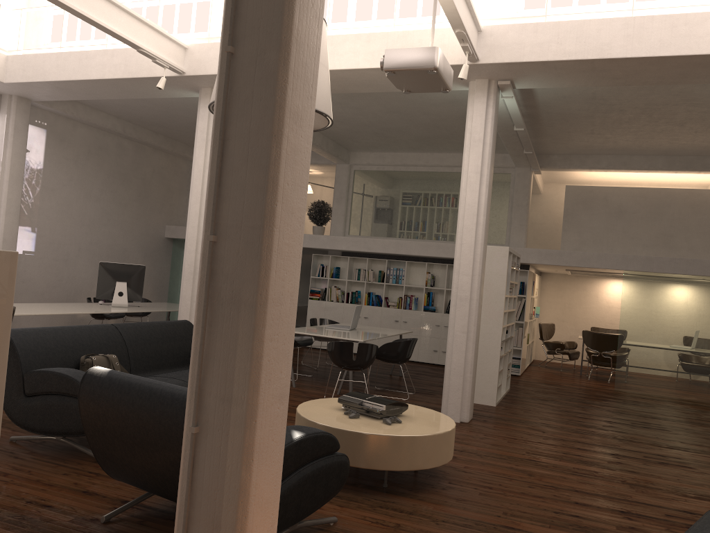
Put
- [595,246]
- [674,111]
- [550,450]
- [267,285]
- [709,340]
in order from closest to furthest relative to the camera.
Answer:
[267,285] < [550,450] < [674,111] < [709,340] < [595,246]

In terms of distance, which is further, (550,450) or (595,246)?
(595,246)

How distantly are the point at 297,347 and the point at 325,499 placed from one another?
6.84 metres

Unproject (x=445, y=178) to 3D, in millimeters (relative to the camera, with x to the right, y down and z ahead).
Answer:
(2331, -2277, 15840)

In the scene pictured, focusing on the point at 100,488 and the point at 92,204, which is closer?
the point at 100,488

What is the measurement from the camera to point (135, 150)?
16172mm

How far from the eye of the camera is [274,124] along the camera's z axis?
2999 mm

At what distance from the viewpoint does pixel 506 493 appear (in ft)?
19.4

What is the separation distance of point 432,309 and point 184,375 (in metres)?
8.75

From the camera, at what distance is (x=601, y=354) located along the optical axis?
14778 millimetres

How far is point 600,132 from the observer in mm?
12501

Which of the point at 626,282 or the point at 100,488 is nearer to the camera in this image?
the point at 100,488

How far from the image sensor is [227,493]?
2.98 metres

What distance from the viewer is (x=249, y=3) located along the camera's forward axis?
3077mm

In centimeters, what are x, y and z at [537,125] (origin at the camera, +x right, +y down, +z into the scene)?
(369, -283, 1241)

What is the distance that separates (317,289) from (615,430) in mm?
8785

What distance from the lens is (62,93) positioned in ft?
39.0

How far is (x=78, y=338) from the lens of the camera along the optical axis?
6789mm

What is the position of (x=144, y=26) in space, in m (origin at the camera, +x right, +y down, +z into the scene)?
(-3.12, -3.56, 9.10)

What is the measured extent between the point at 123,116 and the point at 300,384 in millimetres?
8384

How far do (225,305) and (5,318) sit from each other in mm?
946

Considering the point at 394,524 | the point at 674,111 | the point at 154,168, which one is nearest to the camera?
the point at 394,524

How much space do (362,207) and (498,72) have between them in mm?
8221
